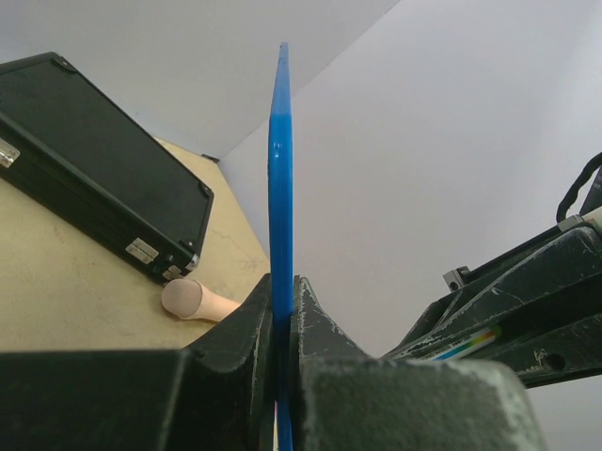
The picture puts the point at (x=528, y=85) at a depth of 67.4 centimeters.
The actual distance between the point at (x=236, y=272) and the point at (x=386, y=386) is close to 62.7 centimeters.
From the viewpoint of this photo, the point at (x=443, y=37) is 75.1 centimeters away.
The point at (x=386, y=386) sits 3.8 centimeters from the camera.
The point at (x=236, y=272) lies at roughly 64.7 centimeters from the camera.
